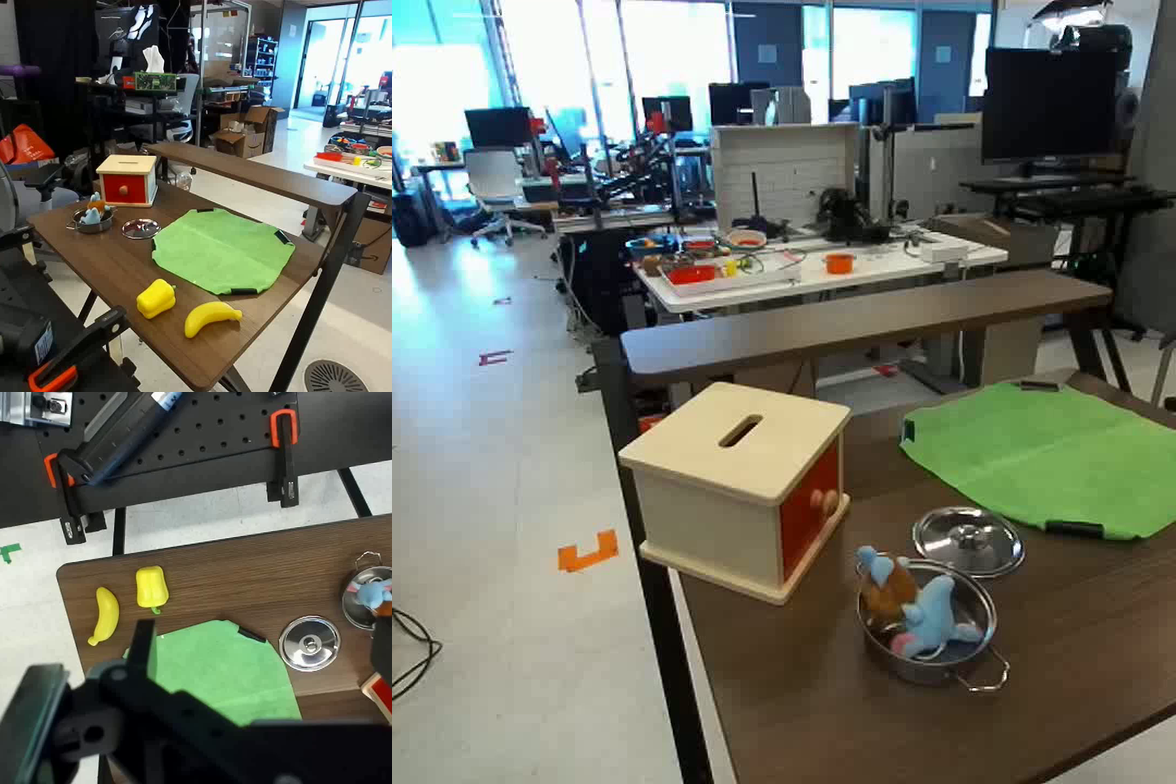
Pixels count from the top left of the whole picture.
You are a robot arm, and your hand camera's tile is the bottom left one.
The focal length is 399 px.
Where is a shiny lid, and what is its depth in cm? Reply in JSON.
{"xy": [309, 644], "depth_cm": 62.7}
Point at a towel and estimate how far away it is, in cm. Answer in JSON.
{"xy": [220, 664], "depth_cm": 64.1}
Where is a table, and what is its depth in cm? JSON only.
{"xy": [242, 571], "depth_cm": 60.0}
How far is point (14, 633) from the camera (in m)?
1.421
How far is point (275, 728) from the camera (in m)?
0.095
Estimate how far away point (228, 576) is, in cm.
60.4
